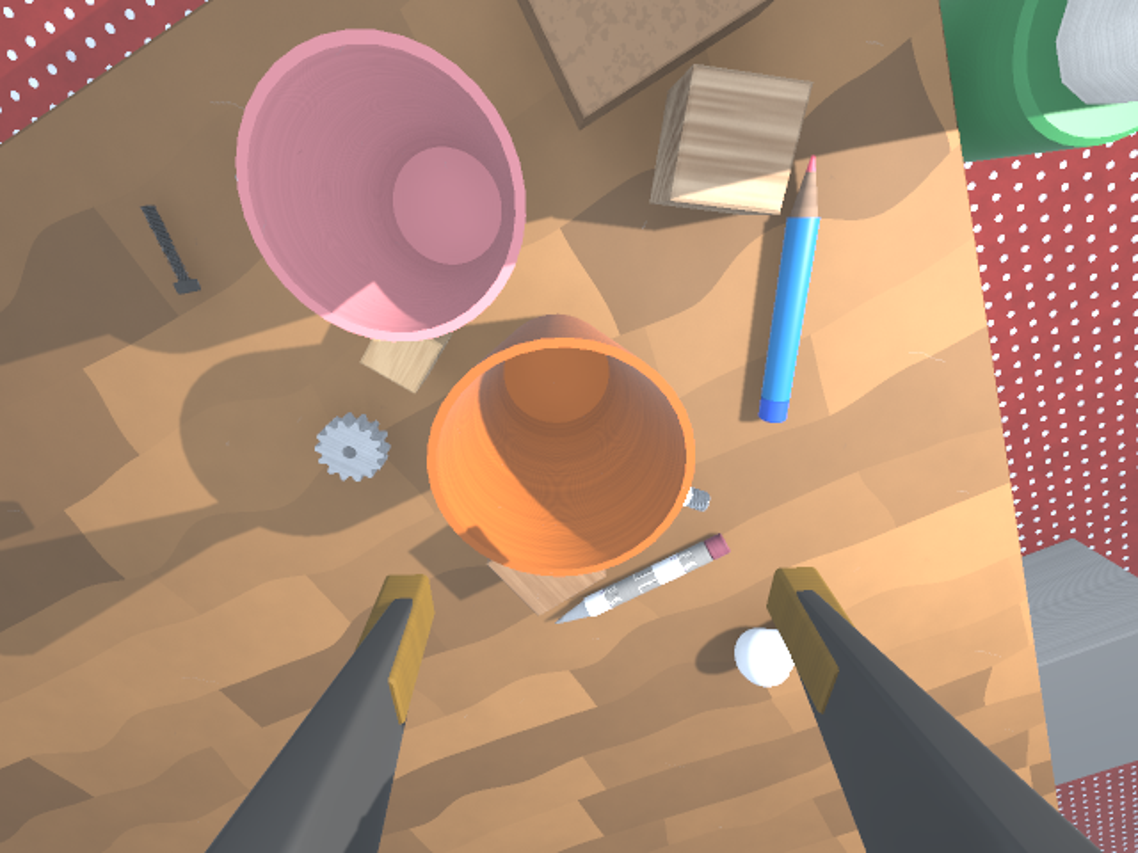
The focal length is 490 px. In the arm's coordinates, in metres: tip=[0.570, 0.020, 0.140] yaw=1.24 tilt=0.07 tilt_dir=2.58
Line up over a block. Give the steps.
Block: pixel (404, 359)
Going straight down, the gripper lands at: (571, 380)
Gap right in the picture ≈ -0.078 m
Gap up in the picture ≈ 0.019 m
Picture right, in the arm's axes = (cos(yaw), sin(yaw)) = (cos(1.24), sin(1.24)) = (0.325, 0.946)
Picture up, in the arm's axes = (-sin(yaw), cos(yaw)) = (-0.946, 0.325)
Move = gap right × picture right + gap up × picture up = -0.078 × (0.325, 0.946) + 0.019 × (-0.946, 0.325) = (-0.043, -0.068) m
Target = tip + move = (0.570, 0.020) + (-0.043, -0.068) = (0.527, -0.048) m
Distance to move = √((-0.043)² + (-0.068)²) = 0.080 m
Already lined up (within 0.02 m)? 0.080 ≥ 0.02, so no
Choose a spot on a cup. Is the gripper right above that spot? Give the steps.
Cup: pixel (560, 452)
Going straight down, the gripper lands at: (571, 380)
Gap right in the picture ≈ -0.006 m
Gap up in the picture ≈ -0.028 m
Picture right, in the arm's axes = (cos(yaw), sin(yaw)) = (cos(1.24), sin(1.24)) = (0.325, 0.946)
Picture up, in the arm's axes = (-sin(yaw), cos(yaw)) = (-0.946, 0.325)
Move = gap right × picture right + gap up × picture up = -0.006 × (0.325, 0.946) + (-0.028) × (-0.946, 0.325) = (0.025, -0.015) m
Target = tip + move = (0.570, 0.020) + (0.025, -0.015) = (0.595, 0.005) m
Distance to move = √(0.025² + (-0.015)²) = 0.029 m
Lined up (within 0.02 m)? 0.029 ≥ 0.02, so no
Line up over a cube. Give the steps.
Cube: pixel (729, 141)
Going straight down, the gripper lands at: (571, 380)
Gap right in the picture ≈ 0.058 m
Gap up in the picture ≈ 0.106 m
Picture right, in the arm's axes = (cos(yaw), sin(yaw)) = (cos(1.24), sin(1.24)) = (0.325, 0.946)
Picture up, in the arm's axes = (-sin(yaw), cos(yaw)) = (-0.946, 0.325)
Move = gap right × picture right + gap up × picture up = 0.058 × (0.325, 0.946) + 0.106 × (-0.946, 0.325) = (-0.081, 0.089) m
Target = tip + move = (0.570, 0.020) + (-0.081, 0.089) = (0.489, 0.109) m
Distance to move = √((-0.081)² + 0.089²) = 0.120 m
Already lined up (within 0.02 m)? 0.120 ≥ 0.02, so no
